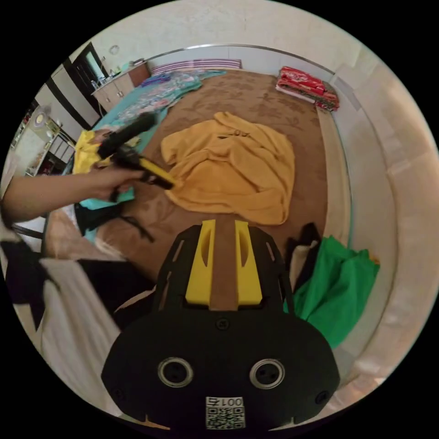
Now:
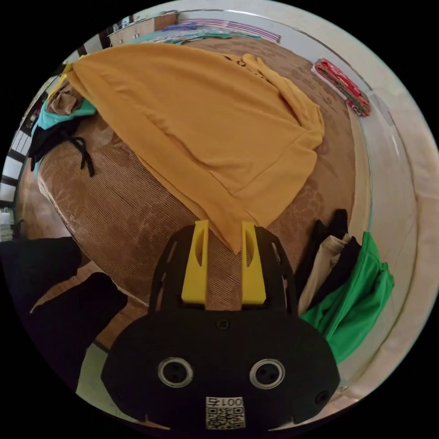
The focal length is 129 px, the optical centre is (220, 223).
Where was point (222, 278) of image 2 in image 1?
[233, 282]
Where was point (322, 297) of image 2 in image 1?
[300, 286]
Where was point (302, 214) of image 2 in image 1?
[276, 237]
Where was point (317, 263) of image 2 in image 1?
[293, 265]
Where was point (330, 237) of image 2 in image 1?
[298, 246]
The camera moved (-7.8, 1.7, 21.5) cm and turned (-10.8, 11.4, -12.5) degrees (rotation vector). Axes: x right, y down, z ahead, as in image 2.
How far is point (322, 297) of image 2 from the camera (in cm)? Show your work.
Match in image 1: (300, 286)
Lens distortion: too large to triangulate
Depth by eye: about 19.7 cm
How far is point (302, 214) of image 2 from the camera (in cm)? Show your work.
Match in image 1: (276, 237)
Lens distortion: too large to triangulate
Depth by eye: about 24.7 cm
